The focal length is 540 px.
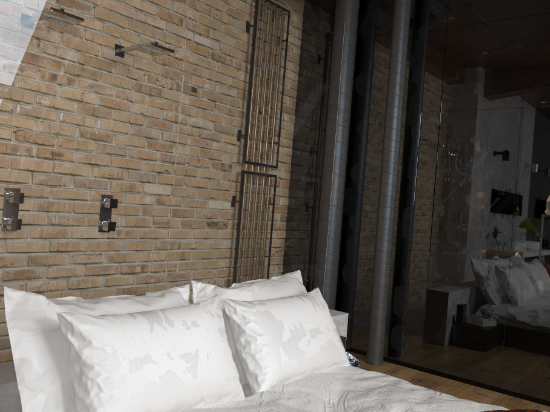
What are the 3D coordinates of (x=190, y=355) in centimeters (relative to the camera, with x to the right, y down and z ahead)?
(-31, 54, 195)

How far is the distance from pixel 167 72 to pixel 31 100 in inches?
27.3

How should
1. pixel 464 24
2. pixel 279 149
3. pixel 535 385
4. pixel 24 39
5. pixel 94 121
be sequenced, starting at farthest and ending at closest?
pixel 464 24, pixel 535 385, pixel 279 149, pixel 94 121, pixel 24 39

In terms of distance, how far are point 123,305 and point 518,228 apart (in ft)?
9.46

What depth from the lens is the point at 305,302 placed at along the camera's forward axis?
2.67m

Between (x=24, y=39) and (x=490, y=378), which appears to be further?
(x=490, y=378)

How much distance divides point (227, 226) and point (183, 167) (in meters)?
0.45

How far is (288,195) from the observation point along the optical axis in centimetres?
334

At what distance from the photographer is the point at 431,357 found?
13.6ft

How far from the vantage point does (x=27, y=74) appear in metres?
2.02

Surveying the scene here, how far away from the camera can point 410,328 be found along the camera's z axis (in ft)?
14.0

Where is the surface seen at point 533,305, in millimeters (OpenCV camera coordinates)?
(1768, 676, 3718)

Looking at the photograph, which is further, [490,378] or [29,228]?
[490,378]

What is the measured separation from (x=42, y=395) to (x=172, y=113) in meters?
1.38

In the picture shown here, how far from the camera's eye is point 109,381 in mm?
1694

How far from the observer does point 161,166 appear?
8.35 ft

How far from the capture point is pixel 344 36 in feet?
14.7

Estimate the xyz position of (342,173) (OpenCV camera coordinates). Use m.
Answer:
(0.57, -0.27, 4.50)

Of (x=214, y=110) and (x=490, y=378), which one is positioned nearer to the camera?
(x=214, y=110)

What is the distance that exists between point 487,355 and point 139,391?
2.95 m

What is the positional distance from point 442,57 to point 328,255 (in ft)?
5.95

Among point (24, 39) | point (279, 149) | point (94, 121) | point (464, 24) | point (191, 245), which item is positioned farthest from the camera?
point (464, 24)

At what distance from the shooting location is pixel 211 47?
275 centimetres
